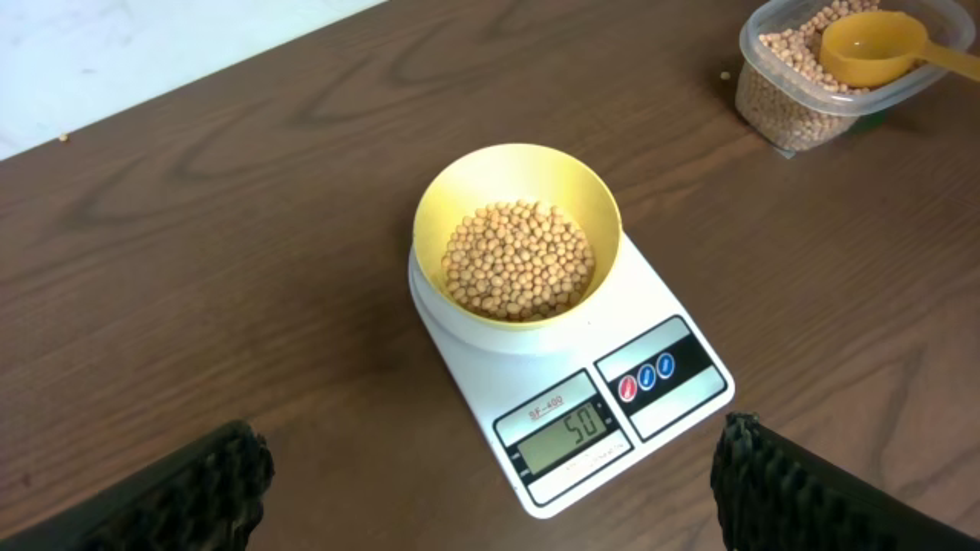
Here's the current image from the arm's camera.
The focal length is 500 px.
How far does the scale at column 458, row 345 sit to either side of the jaws? In cm, please. Digits only. Count right as positive. -2.2
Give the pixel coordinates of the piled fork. not in this picture
